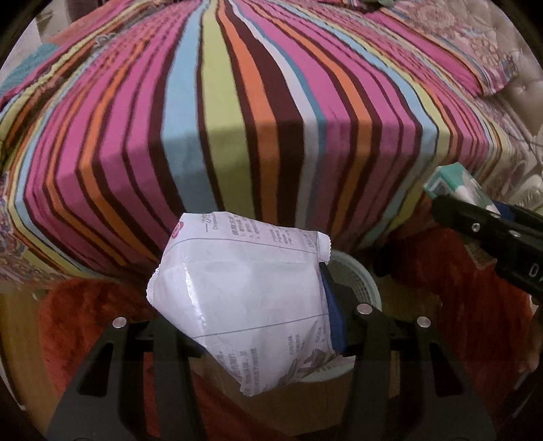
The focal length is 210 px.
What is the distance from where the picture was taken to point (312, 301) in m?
0.085

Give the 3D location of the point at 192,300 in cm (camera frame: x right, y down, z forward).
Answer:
(-2.7, 2.8, 6.5)

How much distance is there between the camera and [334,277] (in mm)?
439

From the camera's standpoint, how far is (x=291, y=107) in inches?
6.19

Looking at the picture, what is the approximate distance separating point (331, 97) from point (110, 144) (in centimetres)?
20.9

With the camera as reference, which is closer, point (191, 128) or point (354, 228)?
point (191, 128)

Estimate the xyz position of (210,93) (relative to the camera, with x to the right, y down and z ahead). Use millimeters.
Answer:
(-54, -113, 157)

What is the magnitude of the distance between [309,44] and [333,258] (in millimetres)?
362

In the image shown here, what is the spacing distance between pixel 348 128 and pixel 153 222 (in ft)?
0.705

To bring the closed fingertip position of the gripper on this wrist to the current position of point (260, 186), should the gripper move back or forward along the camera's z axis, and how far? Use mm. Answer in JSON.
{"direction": "forward", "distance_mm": 63}

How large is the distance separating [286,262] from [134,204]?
165 millimetres

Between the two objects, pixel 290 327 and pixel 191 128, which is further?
pixel 191 128

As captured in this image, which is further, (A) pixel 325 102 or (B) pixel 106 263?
(B) pixel 106 263

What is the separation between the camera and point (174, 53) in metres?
0.191

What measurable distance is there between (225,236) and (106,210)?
0.569 feet

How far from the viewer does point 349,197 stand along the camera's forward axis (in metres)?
0.236

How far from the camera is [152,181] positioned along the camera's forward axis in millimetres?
158

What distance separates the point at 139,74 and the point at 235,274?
10.57 inches

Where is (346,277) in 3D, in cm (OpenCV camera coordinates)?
(15.8, 12.1, 40.3)

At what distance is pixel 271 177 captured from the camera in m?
0.187

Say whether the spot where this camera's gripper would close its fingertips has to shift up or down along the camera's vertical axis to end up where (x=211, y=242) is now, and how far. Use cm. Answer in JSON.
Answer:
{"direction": "up", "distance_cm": 2.6}

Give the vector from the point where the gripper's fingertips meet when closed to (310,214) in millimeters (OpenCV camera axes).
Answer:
(48, -42, 119)

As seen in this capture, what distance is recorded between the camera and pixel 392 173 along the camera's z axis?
8.44 inches

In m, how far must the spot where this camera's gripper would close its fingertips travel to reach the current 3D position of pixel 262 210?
0.104

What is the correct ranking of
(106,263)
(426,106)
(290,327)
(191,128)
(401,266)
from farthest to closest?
1. (401,266)
2. (106,263)
3. (426,106)
4. (191,128)
5. (290,327)

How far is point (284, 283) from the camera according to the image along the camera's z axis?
0.083 metres

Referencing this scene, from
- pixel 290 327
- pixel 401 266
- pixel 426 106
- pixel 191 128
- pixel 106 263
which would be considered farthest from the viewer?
pixel 401 266
